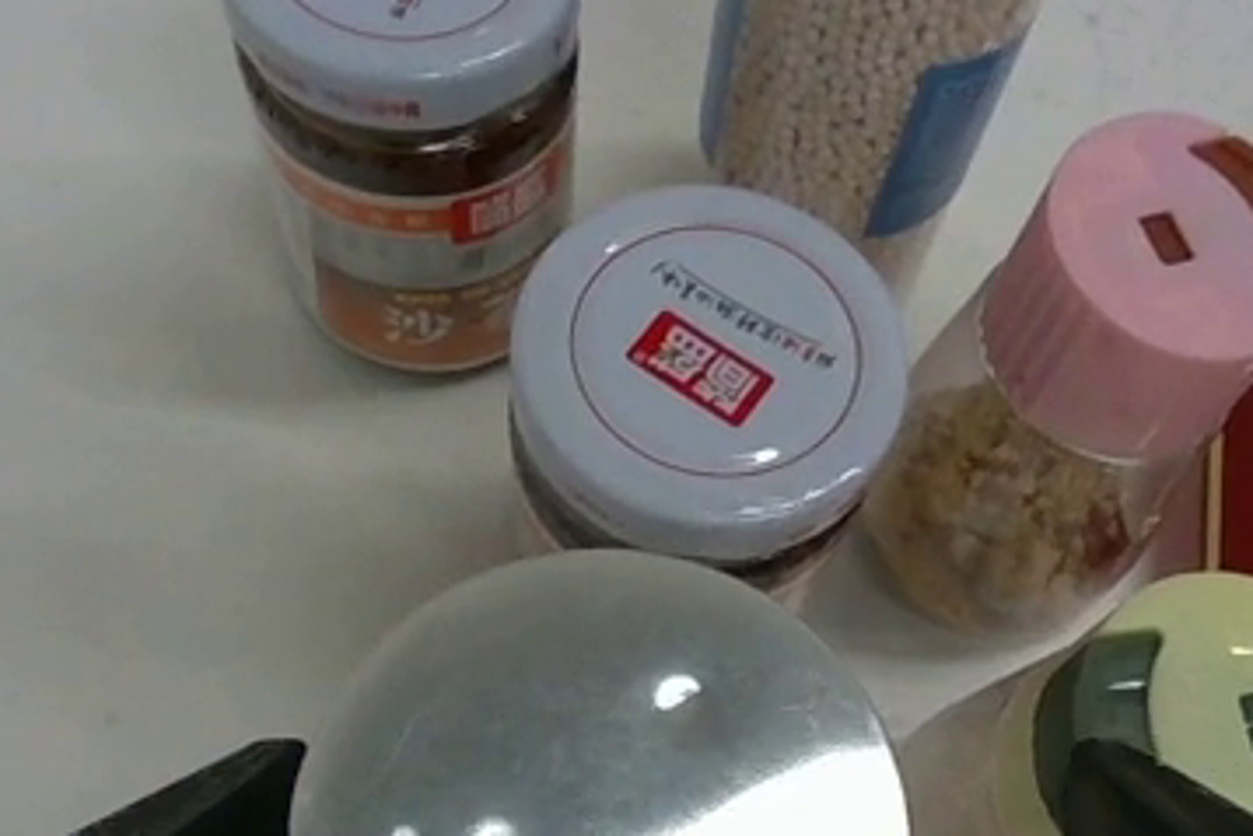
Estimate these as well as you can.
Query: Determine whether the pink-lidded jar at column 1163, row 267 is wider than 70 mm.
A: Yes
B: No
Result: B
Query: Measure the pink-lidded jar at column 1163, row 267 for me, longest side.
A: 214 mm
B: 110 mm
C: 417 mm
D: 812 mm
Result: B
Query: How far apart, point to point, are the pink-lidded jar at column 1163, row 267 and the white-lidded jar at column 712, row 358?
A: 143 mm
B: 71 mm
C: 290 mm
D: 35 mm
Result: B
